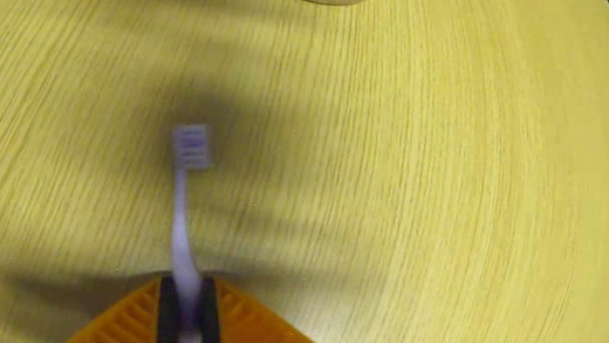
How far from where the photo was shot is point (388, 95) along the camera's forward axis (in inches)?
7.74

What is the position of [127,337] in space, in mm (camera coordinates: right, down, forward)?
(-49, 60, 97)

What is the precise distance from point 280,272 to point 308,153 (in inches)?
2.42

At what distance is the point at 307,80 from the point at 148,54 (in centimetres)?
8.2

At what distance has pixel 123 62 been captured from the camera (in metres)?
0.162

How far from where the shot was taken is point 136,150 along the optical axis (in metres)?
0.154

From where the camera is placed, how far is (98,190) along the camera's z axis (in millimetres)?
145

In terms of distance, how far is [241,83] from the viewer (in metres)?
0.176

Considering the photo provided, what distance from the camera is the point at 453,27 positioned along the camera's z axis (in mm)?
227

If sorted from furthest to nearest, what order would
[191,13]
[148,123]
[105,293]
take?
1. [191,13]
2. [148,123]
3. [105,293]

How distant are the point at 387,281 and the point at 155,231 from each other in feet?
0.364

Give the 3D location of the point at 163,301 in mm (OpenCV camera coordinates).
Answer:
(-47, 55, 123)

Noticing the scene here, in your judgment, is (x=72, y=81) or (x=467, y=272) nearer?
(x=72, y=81)

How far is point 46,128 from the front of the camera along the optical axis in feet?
0.470

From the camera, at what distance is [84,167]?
0.145 m

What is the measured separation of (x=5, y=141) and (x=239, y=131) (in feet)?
0.373

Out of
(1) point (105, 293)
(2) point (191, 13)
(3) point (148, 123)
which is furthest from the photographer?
(2) point (191, 13)

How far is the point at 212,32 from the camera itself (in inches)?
7.04

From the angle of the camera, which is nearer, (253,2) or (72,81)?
(72,81)

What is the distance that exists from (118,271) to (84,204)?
0.120 ft

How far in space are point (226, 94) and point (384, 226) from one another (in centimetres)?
10.4

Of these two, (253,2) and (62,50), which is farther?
(253,2)

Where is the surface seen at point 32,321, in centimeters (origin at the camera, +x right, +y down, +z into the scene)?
(-11.1, 8.2, 12.4)
